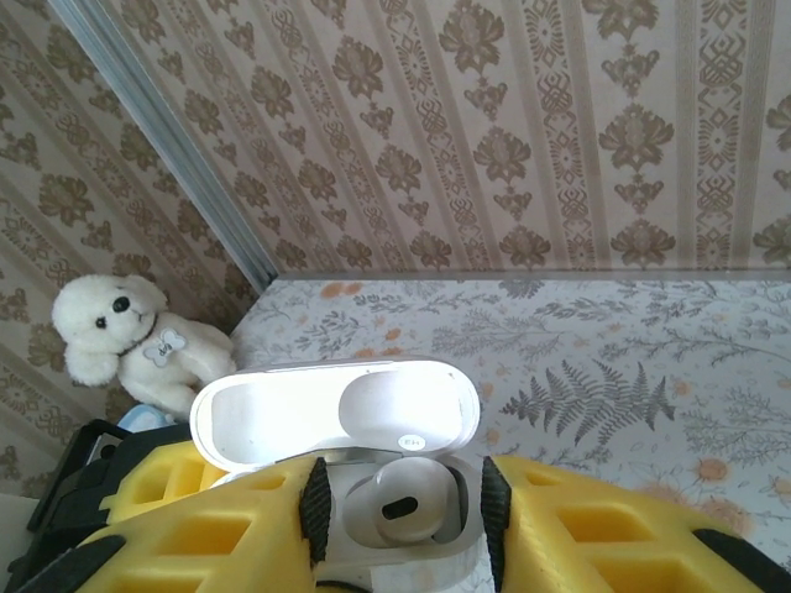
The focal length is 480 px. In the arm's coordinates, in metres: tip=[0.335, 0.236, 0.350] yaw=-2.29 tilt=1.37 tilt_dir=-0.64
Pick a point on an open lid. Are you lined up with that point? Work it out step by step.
Open lid: pixel (334, 414)
Spot straight below the gripper: (405, 480)
Offset right in the image ≈ -0.011 m
Offset up in the image ≈ 0.011 m
Image right, in the arm's axes = (cos(yaw), sin(yaw)) = (cos(-2.29), sin(-2.29)) = (-0.659, -0.752)
Image up, in the arm's axes = (-sin(yaw), cos(yaw)) = (0.752, -0.659)
Move = offset right × image right + offset up × image up = -0.011 × (-0.659, -0.752) + 0.011 × (0.752, -0.659) = (0.016, 0.001) m
New position = tip + move = (0.335, 0.236) + (0.016, 0.001) = (0.351, 0.237) m
Distance to move = √(0.016² + 0.001²) = 0.016 m
Lined up (within 0.02 m)? 0.016 < 0.02, so yes
